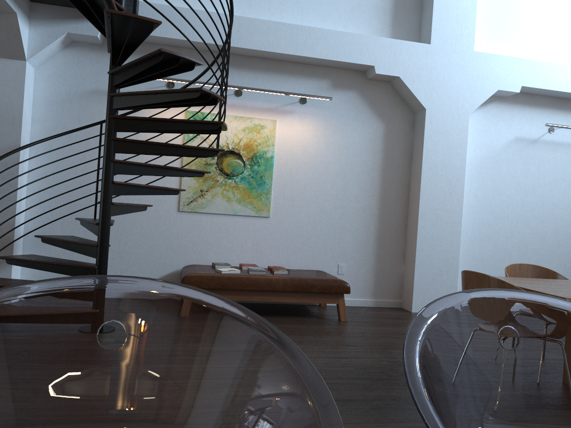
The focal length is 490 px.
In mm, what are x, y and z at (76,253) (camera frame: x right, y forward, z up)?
(-2384, 5645, -455)

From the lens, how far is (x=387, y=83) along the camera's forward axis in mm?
6375

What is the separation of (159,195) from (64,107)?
1.43 metres

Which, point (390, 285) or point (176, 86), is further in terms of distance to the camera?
point (390, 285)

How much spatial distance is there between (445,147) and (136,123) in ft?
12.6

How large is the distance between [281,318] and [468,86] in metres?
3.75

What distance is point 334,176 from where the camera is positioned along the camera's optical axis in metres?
6.25

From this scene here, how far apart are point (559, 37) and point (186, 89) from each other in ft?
18.6

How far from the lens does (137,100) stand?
4.14 meters

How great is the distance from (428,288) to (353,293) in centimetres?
94

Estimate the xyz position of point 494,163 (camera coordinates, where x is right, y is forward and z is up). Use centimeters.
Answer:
(283, 670, 69)

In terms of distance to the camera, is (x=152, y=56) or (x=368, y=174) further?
(x=368, y=174)

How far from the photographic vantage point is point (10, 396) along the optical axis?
2.00 feet

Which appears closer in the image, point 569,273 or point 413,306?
point 413,306

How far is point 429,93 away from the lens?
6.17 m

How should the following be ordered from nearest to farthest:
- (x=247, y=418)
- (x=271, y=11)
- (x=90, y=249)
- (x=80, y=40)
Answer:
(x=247, y=418) → (x=90, y=249) → (x=80, y=40) → (x=271, y=11)

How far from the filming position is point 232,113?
598 centimetres

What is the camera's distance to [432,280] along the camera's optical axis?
245 inches

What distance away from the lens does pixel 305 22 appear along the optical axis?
6.14 metres

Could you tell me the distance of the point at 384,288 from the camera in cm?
641

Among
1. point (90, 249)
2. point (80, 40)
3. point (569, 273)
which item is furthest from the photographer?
point (569, 273)

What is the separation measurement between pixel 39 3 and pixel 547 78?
20.4 feet

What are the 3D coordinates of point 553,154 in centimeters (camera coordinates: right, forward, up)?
(373, 688, 83)
